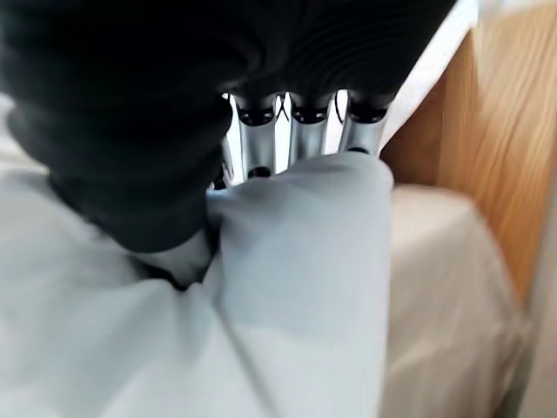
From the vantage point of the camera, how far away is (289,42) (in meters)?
0.06

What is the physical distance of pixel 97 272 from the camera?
74mm

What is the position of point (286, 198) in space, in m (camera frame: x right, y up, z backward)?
(0.007, 0.008, -0.089)

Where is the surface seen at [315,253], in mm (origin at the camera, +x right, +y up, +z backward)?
(15, -9, -79)

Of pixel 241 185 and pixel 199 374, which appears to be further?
pixel 241 185

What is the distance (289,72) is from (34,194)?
0.07 meters

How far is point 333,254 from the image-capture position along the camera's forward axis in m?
0.08

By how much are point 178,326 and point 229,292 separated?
0.01 m

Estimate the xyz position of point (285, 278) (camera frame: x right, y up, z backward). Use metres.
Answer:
(0.006, -0.016, -0.077)

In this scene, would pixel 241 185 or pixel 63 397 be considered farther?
pixel 241 185

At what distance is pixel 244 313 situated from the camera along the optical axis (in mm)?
74

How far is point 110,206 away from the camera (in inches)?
2.56

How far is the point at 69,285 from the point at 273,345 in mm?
54

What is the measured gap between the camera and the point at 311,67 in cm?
7.3

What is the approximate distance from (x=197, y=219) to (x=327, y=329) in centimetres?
4.6

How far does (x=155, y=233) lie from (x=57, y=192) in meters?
0.03

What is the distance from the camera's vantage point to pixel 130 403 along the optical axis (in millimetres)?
61

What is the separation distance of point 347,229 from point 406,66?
1.92 inches

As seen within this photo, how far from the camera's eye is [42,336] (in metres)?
0.06

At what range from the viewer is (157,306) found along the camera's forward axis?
0.07 metres

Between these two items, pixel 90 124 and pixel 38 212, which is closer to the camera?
pixel 90 124
